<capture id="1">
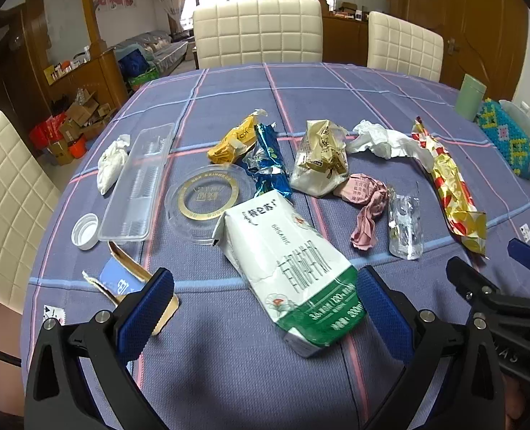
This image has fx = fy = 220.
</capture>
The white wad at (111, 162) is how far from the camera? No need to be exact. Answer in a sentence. The range from the camera to the white wad at (111, 162) is 22 centimetres.
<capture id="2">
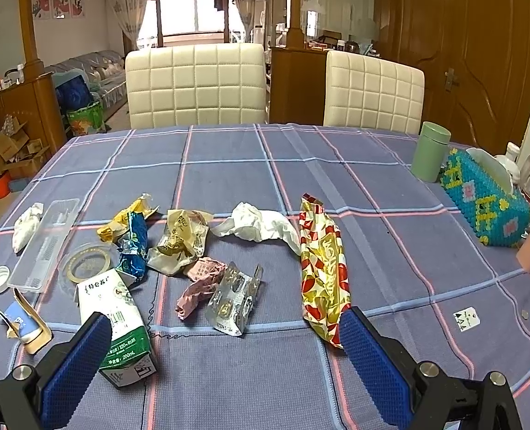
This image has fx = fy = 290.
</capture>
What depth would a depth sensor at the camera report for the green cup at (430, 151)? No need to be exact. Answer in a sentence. As far as I can tell, the green cup at (430, 151) is 50 centimetres from the camera.
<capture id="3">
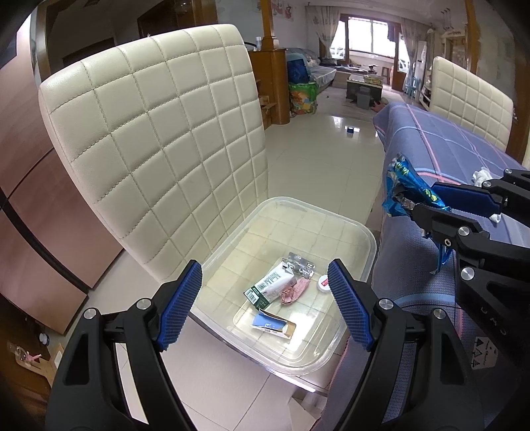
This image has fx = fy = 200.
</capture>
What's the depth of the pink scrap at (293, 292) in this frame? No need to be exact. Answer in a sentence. The camera is separated from the pink scrap at (293, 292) by 40 centimetres.
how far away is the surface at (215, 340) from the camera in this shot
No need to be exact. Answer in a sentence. The estimated depth of the surface at (215, 340) from the camera is 73 centimetres.
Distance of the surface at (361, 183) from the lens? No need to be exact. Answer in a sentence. Along the camera's viewing axis, the surface at (361, 183) is 136 centimetres out.
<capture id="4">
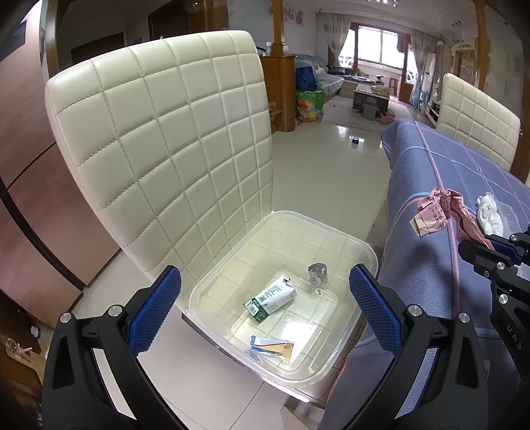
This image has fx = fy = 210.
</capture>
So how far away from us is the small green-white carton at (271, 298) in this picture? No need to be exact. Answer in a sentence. The scene depth at the small green-white carton at (271, 298) is 38 centimetres.
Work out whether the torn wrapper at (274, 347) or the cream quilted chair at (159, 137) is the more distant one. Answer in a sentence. Out of the torn wrapper at (274, 347) and the cream quilted chair at (159, 137), the one further from the camera is the torn wrapper.
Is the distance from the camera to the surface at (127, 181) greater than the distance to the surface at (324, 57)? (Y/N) N
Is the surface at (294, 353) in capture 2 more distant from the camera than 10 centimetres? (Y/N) Y
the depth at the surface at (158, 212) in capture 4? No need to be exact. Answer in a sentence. The depth of the surface at (158, 212) in capture 4 is 27 centimetres.
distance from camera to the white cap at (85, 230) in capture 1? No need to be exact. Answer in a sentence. The white cap at (85, 230) in capture 1 is at a depth of 18 centimetres.
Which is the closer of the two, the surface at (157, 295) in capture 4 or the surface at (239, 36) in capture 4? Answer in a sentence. Looking at the surface at (157, 295) in capture 4 and the surface at (239, 36) in capture 4, the camera sits closer to the surface at (157, 295) in capture 4.
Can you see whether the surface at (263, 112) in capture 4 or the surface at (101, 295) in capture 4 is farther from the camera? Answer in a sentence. Comparing the surface at (101, 295) in capture 4 and the surface at (263, 112) in capture 4, the more distant object is the surface at (101, 295) in capture 4.
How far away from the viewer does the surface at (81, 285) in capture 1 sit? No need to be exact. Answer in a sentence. The surface at (81, 285) in capture 1 sits 15 centimetres from the camera.
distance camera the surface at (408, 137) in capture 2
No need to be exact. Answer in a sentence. Looking through the camera, the surface at (408, 137) in capture 2 is about 74 centimetres away.
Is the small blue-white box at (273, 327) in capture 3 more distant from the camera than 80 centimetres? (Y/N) N
